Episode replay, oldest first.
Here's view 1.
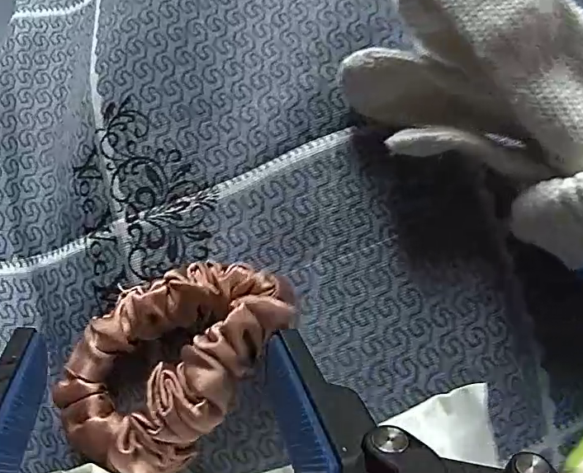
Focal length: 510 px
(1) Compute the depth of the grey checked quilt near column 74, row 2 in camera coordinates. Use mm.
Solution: 173 mm
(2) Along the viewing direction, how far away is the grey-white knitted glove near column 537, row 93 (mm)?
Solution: 104 mm
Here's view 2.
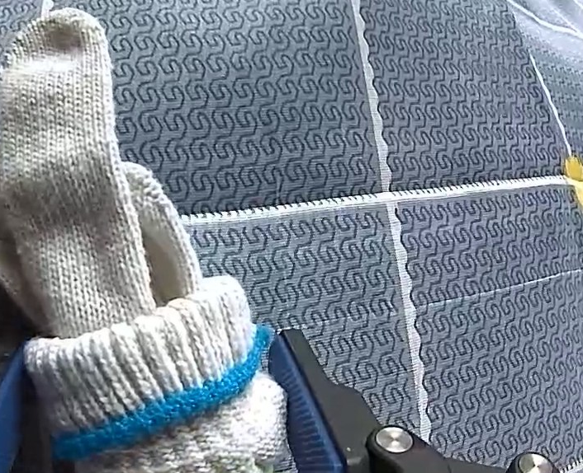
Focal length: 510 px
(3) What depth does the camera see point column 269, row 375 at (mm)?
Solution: 110 mm
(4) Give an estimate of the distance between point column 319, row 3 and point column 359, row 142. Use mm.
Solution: 52 mm
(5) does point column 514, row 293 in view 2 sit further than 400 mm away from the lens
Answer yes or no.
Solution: no
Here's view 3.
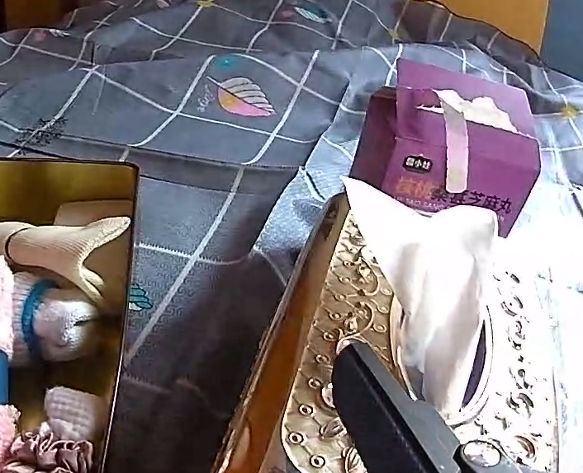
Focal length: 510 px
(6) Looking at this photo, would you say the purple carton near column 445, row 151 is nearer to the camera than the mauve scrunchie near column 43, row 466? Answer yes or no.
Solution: no
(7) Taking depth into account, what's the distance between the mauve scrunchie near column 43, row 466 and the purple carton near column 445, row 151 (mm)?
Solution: 247 mm
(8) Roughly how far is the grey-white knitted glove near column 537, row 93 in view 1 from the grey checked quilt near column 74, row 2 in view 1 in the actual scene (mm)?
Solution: 169 mm
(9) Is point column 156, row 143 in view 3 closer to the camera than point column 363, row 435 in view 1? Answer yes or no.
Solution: no
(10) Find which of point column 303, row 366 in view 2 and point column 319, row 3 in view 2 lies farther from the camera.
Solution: point column 319, row 3 in view 2
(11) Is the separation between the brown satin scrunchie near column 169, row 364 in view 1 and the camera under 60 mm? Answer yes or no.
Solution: no
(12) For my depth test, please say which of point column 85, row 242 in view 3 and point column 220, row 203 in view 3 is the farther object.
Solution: point column 220, row 203 in view 3
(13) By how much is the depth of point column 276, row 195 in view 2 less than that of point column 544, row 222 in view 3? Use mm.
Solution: 326 mm
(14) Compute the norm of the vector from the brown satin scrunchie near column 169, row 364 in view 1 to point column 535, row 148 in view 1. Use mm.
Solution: 104 mm
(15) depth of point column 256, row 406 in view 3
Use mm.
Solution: 158 mm
